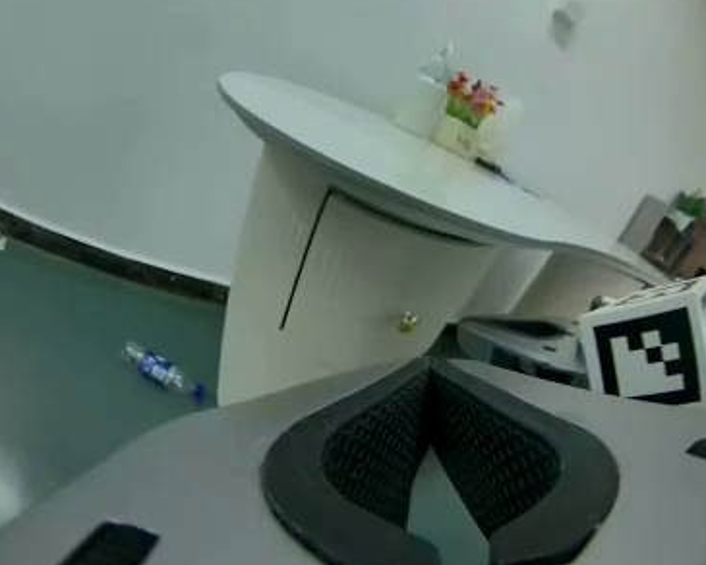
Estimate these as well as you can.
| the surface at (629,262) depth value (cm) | 47 |
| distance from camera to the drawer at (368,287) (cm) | 34 |
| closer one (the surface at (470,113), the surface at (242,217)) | surface at (470,113) |
